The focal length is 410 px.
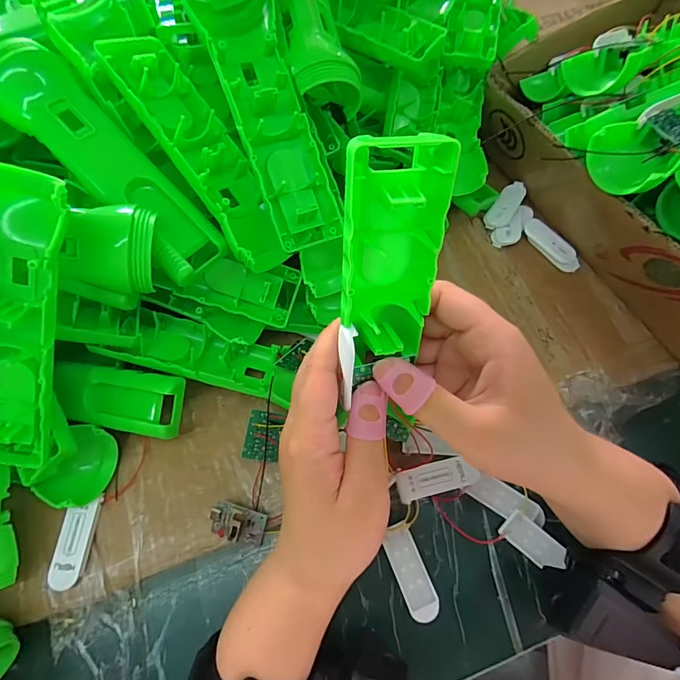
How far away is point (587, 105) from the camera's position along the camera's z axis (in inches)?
12.72

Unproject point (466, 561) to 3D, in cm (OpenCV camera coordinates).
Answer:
(8.4, 14.7, 27.2)

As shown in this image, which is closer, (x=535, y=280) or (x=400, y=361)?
(x=400, y=361)

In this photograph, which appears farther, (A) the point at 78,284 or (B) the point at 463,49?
(B) the point at 463,49

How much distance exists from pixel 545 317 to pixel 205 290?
261 mm

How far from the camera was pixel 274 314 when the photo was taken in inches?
11.29

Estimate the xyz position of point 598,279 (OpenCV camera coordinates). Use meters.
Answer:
(0.212, -0.049, 0.336)

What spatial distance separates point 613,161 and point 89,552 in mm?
440

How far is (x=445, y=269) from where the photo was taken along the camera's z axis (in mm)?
353

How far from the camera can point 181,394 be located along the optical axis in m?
0.276

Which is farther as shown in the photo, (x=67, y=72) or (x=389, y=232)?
(x=67, y=72)

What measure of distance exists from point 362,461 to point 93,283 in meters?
0.182

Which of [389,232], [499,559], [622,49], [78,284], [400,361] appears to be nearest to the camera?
[389,232]

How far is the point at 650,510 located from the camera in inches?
7.89

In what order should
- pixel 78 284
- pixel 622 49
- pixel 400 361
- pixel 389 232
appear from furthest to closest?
pixel 622 49
pixel 78 284
pixel 400 361
pixel 389 232

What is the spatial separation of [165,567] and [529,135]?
412mm

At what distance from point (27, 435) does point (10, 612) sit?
0.121m

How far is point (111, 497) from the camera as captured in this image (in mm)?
285

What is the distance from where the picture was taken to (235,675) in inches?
7.49

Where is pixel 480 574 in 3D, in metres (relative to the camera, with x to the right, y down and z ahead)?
(0.092, 0.155, 0.269)

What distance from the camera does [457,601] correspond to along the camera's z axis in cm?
26.4

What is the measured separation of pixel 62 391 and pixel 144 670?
0.602ft

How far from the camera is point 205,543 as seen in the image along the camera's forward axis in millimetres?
275
